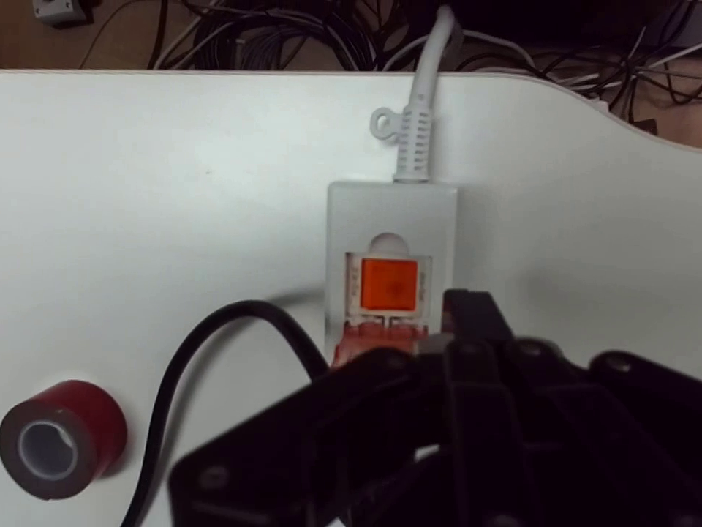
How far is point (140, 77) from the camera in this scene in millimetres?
244

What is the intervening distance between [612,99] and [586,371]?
87.3 cm

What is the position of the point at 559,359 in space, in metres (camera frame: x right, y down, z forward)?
(0.049, 0.023, 0.124)

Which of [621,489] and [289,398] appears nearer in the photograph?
[621,489]

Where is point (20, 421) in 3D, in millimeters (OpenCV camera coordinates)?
(-156, 75, 260)

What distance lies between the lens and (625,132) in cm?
21.2

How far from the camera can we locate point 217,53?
0.97m

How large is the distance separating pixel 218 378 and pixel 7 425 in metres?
0.10

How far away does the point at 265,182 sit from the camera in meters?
0.24

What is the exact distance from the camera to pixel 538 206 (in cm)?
22.4

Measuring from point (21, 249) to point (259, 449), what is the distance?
0.769 ft

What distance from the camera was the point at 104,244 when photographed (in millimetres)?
263

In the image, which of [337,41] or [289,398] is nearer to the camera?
[289,398]

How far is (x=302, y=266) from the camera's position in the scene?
24.7 cm

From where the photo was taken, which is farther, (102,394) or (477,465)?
(102,394)

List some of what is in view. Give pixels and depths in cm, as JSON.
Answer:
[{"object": "power strip", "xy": [393, 211], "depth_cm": 19.7}]

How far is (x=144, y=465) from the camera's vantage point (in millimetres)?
271

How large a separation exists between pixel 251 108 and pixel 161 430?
0.530 ft
